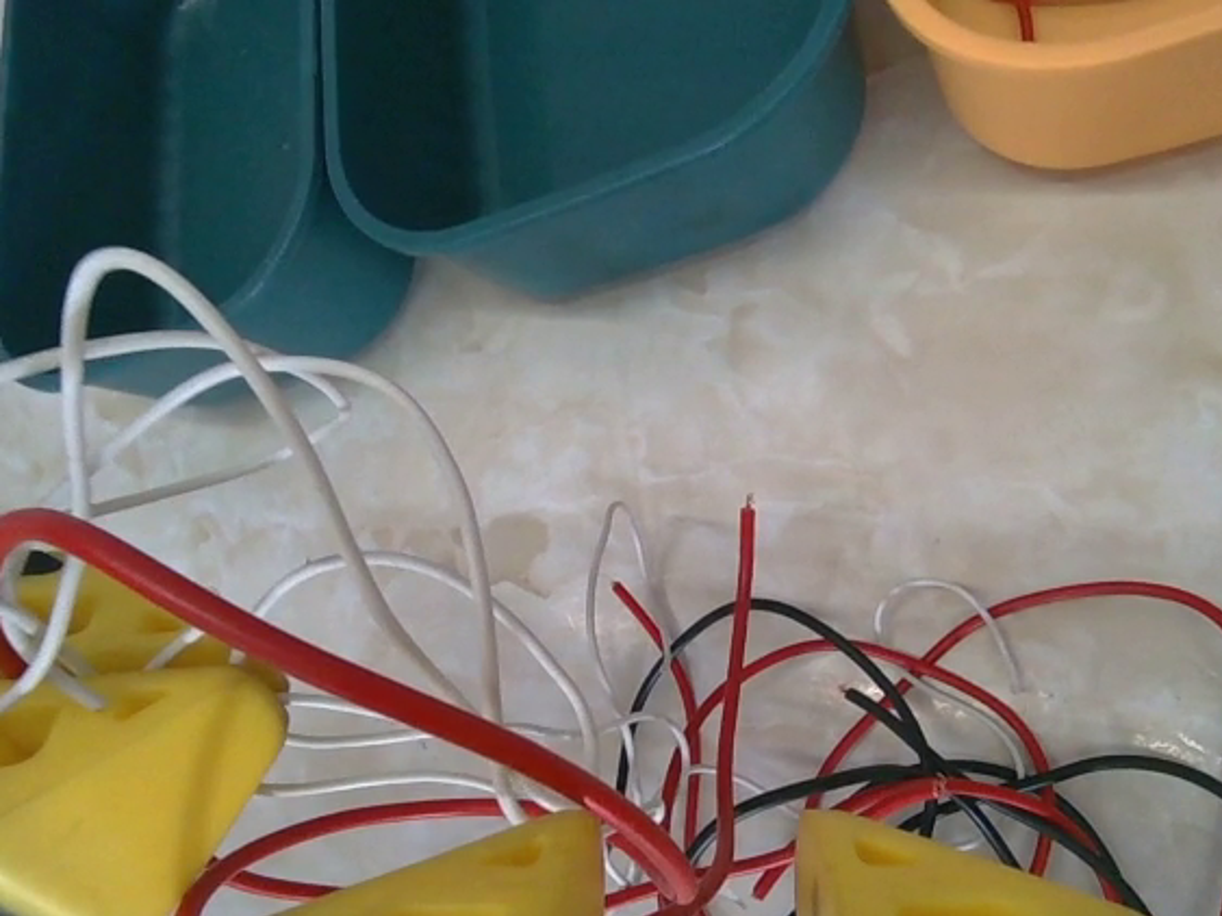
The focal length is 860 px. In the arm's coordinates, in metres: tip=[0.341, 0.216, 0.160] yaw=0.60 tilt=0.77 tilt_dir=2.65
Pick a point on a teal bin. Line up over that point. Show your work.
Teal bin: at (567, 146)
Going straight down, the gripper lands at: (913, 773)
Error right in the image ≈ -0.109 m
Error up in the image ≈ 0.211 m
Image right, in the arm's axes = (cos(yaw), sin(yaw)) = (cos(0.60), sin(0.60)) = (0.825, 0.565)
Image up, in the arm's axes = (-sin(yaw), cos(yaw)) = (-0.565, 0.825)
Move = error right * image right + error up * image up = -0.109 * (0.825, 0.565) + 0.211 * (-0.565, 0.825) = (-0.209, 0.112) m
Goal = tip + move = (0.341, 0.216) + (-0.209, 0.112) = (0.132, 0.328) m
Length of the move = sqrt((-0.209)^2 + 0.112^2) = 0.237 m
Lined up already (within 0.02 m)? 0.237 >= 0.02, so no
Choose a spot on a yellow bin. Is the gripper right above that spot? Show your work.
Yellow bin: at (1068, 85)
Going straight down, the gripper lands at: (913, 773)
Error right in the image ≈ 0.050 m
Error up in the image ≈ 0.146 m
Image right, in the arm's axes = (cos(yaw), sin(yaw)) = (cos(0.60), sin(0.60)) = (0.825, 0.565)
Image up, in the arm's axes = (-sin(yaw), cos(yaw)) = (-0.565, 0.825)
Move = error right * image right + error up * image up = 0.050 * (0.825, 0.565) + 0.146 * (-0.565, 0.825) = (-0.041, 0.149) m
Goal = tip + move = (0.341, 0.216) + (-0.041, 0.149) = (0.300, 0.365) m
Length of the move = sqrt((-0.041)^2 + 0.149^2) = 0.155 m
Lined up (within 0.02 m)? 0.155 >= 0.02, so no
